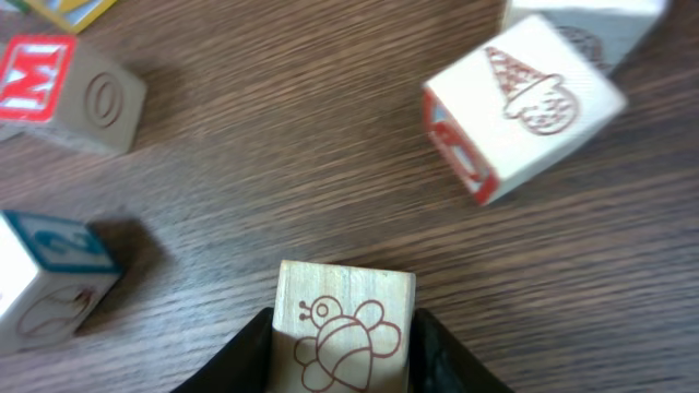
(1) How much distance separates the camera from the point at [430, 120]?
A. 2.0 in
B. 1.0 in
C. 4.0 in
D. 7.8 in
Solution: C
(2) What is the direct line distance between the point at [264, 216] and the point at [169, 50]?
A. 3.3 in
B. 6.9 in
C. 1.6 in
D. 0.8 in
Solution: A
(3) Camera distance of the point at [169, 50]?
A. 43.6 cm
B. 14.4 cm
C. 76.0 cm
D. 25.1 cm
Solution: B
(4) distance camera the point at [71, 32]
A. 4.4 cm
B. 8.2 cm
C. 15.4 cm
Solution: C
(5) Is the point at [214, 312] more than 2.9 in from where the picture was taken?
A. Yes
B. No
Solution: A
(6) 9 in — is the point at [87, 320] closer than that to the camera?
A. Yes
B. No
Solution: A
